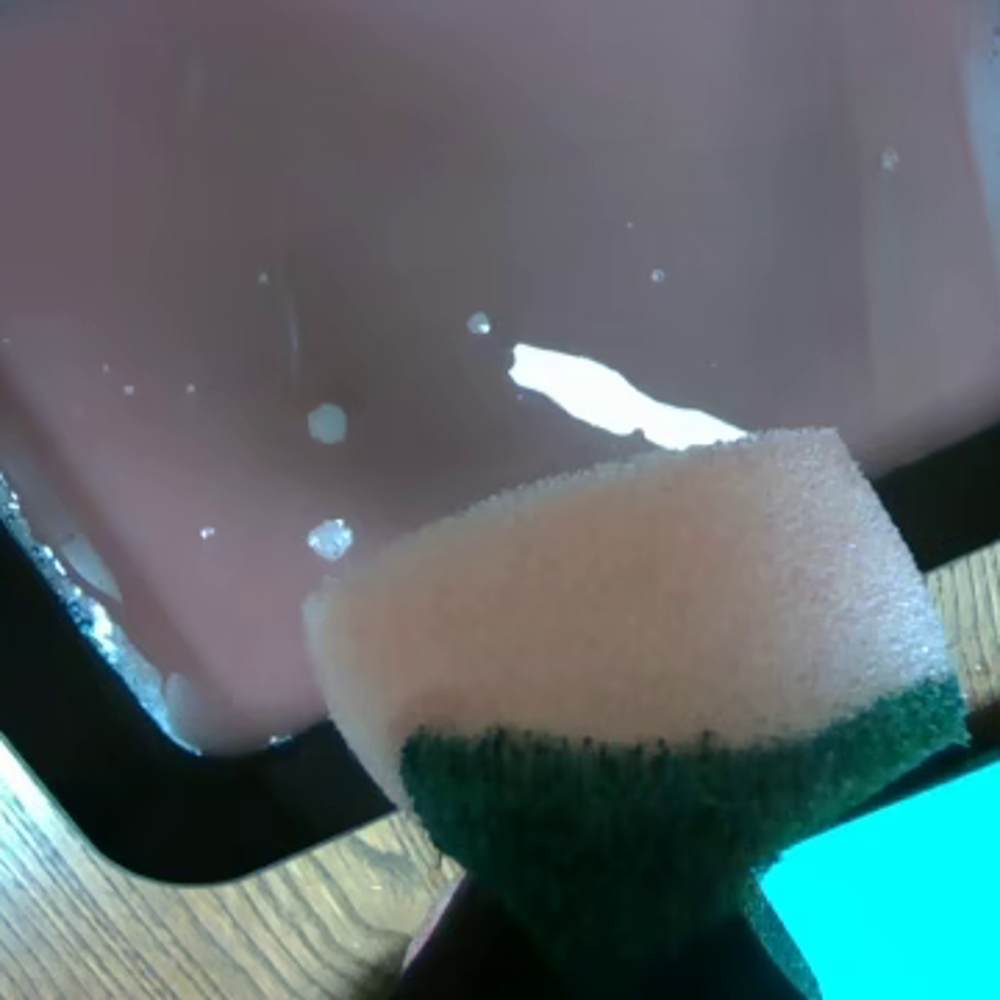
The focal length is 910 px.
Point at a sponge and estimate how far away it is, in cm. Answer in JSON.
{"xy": [634, 668], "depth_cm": 6.9}
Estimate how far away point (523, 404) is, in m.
0.213
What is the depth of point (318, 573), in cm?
21.9
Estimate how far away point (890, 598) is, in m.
0.078
